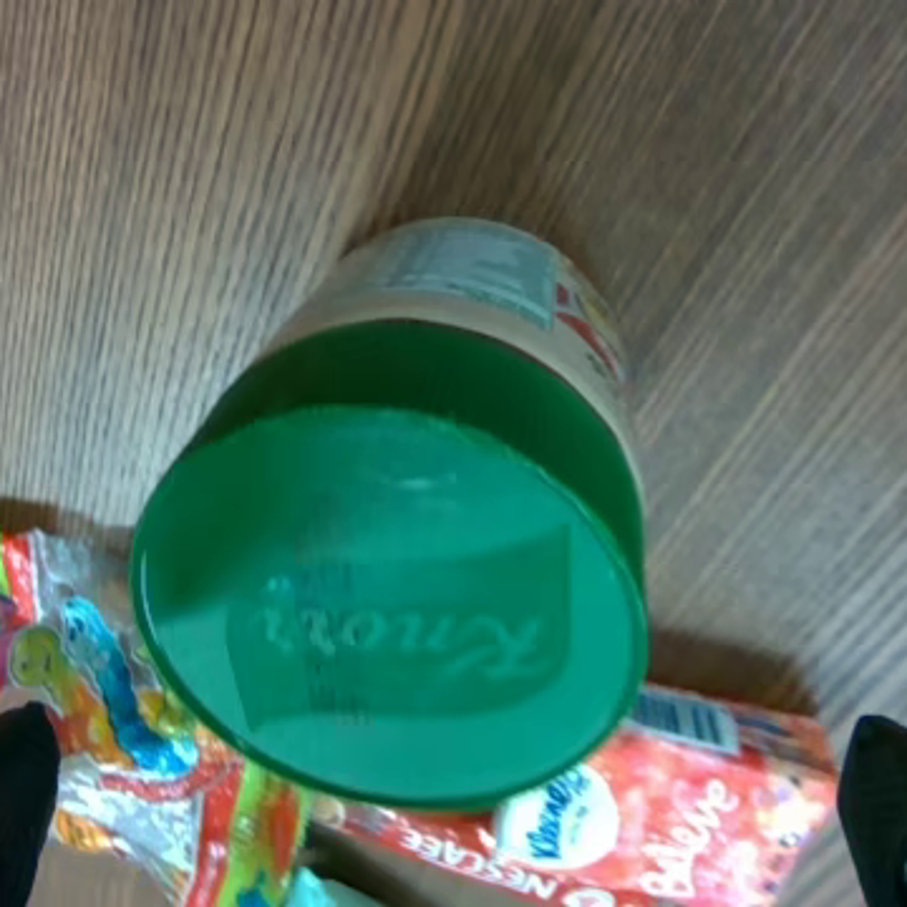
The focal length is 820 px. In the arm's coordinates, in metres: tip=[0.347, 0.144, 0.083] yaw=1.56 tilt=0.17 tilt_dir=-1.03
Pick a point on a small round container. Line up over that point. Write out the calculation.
Small round container: at (386, 555)
Spot straight below the gripper: (458, 692)
Offset right in the picture ≈ -0.008 m
Offset up in the picture ≈ 0.020 m
Picture right, in the arm's axes = (cos(yaw), sin(yaw)) = (cos(1.56), sin(1.56)) = (0.011, 1.000)
Picture up, in the arm's axes = (-sin(yaw), cos(yaw)) = (-1.000, 0.011)
Move = offset right * picture right + offset up * picture up = -0.008 * (0.011, 1.000) + 0.020 * (-1.000, 0.011) = (-0.020, -0.008) m
New position = tip + move = (0.347, 0.144) + (-0.020, -0.008) = (0.327, 0.136) m
Distance to move = sqrt((-0.020)^2 + (-0.008)^2) = 0.022 m
Lined up already (within 0.02 m)? 0.022 >= 0.02, so no
